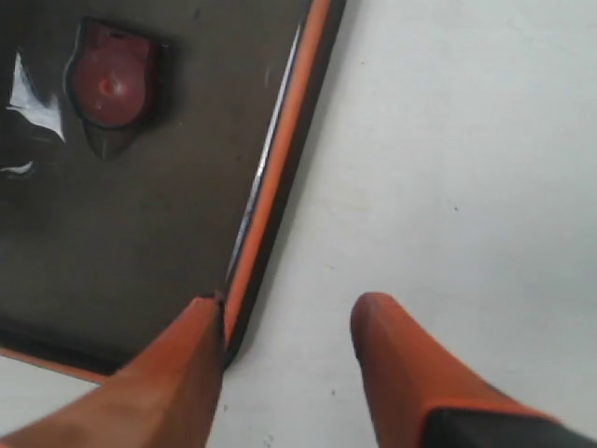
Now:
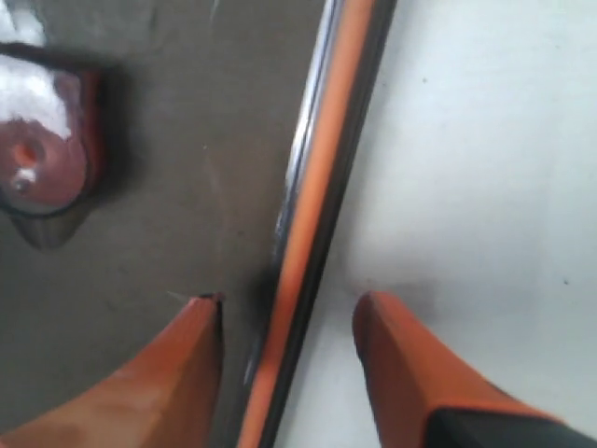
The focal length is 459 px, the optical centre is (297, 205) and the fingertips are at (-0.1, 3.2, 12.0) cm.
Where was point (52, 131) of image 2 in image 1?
[126, 74]
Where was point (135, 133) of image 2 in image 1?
[178, 82]
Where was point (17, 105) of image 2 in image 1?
[107, 55]
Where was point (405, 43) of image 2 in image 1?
[352, 36]
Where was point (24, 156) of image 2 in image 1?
[105, 88]
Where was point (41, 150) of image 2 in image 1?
[117, 85]
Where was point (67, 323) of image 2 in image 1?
[110, 217]
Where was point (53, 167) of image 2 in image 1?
[122, 97]
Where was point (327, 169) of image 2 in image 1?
[297, 110]
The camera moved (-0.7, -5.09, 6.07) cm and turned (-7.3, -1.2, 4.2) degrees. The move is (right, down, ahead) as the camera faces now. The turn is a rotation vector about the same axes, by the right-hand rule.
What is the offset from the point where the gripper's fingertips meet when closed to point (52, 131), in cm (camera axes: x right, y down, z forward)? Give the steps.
Match in image 1: (126, 74)
Lens distortion: small
With the camera's turn undone = (126, 74) rotated by (7.3, 1.2, -4.2) degrees = (118, 23)
Parallax in y = 23 − 131 = -108 px
Pixels from centre = 23 − 205 = -182 px
Depth = (focal length × move down − pixels from centre × move ahead) ÷ parallax = (459 × (-5.09) − (-182) × 6.07) ÷ (-108) = (-2336.31 − (-1104.74)) ÷ (-108) = -1231.57 ÷ (-108) = 11.4 cm
Right of the camera = (x − centre x) × depth ÷ focal length = (52 − 297) × 11.4 ÷ 459 = -6.1 cm
Down from the camera = (y − centre y) × depth ÷ focal length = (131 − 205) × 11.4 ÷ 459 = -1.8 cm
From the fingertips = (right, down, depth) − fingertips = (-6.1, -1.8, 11.4) − (-0.1, 3.2, 12.0) = (-6.0, -5.0, -0.6) cm
Between the fingers? no
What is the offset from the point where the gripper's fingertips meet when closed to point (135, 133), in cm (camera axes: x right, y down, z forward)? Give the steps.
Match in image 1: (178, 82)
Lens distortion: small
With the camera's turn undone = (178, 82) rotated by (7.3, 1.2, -4.2) degrees = (172, 27)
Parallax in y = 27 − 133 = -106 px
Pixels from centre = 27 − 205 = -178 px
Depth = (focal length × move down − pixels from centre × move ahead) ÷ parallax = (459 × (-5.09) − (-178) × 6.07) ÷ (-106) = (-2336.31 − (-1080.46)) ÷ (-106) = -1255.85 ÷ (-106) = 11.8 cm
Right of the camera = (x − centre x) × depth ÷ focal length = (135 − 297) × 11.8 ÷ 459 = -4.2 cm
Down from the camera = (y − centre y) × depth ÷ focal length = (133 − 205) × 11.8 ÷ 459 = -1.9 cm
From the fingertips = (right, down, depth) − fingertips = (-4.2, -1.9, 11.8) − (-0.1, 3.2, 12.0) = (-4.1, -5.1, -0.2) cm
Between the fingers? no
